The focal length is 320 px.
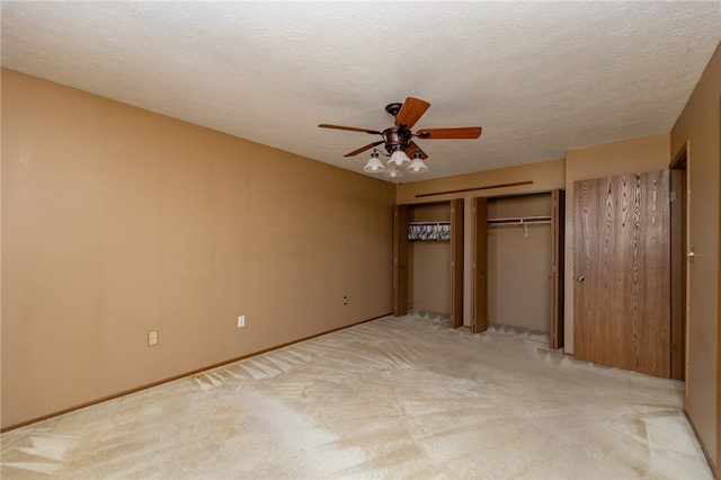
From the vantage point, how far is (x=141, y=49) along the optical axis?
190 centimetres

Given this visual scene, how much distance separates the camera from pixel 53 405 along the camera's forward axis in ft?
7.63

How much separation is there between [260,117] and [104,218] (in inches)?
60.4

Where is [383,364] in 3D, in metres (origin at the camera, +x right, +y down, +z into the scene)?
(0.24, 1.32, 3.36)

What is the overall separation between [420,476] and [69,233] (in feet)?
9.71

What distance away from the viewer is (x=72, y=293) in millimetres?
2424

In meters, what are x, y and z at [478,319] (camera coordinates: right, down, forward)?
(1.69, 1.14, 4.55)

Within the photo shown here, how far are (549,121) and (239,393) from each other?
367 centimetres

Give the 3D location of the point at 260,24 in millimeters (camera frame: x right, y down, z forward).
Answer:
(-525, -1135, 1671)

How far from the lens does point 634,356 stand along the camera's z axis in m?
3.22

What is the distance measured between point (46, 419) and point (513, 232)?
5.42m

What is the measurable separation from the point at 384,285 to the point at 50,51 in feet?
15.2

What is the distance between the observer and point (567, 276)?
3785 mm

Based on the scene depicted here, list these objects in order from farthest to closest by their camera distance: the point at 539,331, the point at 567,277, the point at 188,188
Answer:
1. the point at 539,331
2. the point at 567,277
3. the point at 188,188

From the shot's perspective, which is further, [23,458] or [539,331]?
[539,331]

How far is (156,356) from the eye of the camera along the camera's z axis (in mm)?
2848

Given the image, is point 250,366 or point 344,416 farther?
point 250,366

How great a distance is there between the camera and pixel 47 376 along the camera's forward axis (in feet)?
7.57

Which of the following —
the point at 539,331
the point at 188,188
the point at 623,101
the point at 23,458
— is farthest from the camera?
the point at 539,331

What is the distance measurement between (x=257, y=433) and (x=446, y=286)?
4.03 metres

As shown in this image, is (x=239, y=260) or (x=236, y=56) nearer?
(x=236, y=56)

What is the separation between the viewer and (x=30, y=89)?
2.24 m

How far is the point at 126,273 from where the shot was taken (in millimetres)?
2688
